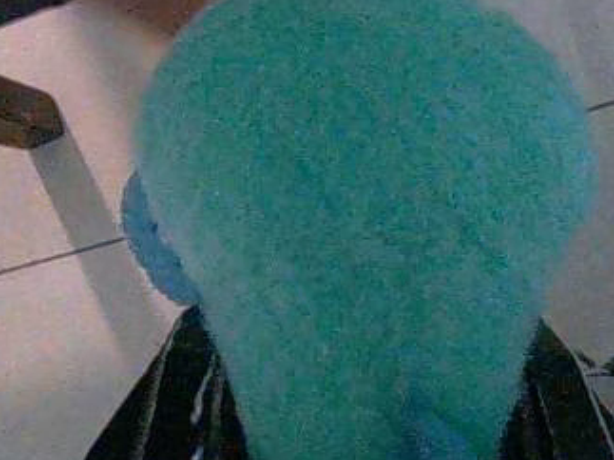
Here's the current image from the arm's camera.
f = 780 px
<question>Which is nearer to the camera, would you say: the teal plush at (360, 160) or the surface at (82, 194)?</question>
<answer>The teal plush at (360, 160)</answer>
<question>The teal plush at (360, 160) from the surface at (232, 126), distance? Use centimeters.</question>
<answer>1.2 centimeters</answer>
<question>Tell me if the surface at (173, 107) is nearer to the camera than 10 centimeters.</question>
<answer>Yes</answer>
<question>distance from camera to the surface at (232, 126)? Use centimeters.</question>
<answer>6.8 centimeters</answer>
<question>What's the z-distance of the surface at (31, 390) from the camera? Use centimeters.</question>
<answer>69.1 centimeters</answer>
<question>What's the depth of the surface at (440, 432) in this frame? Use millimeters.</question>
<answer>68 millimeters</answer>
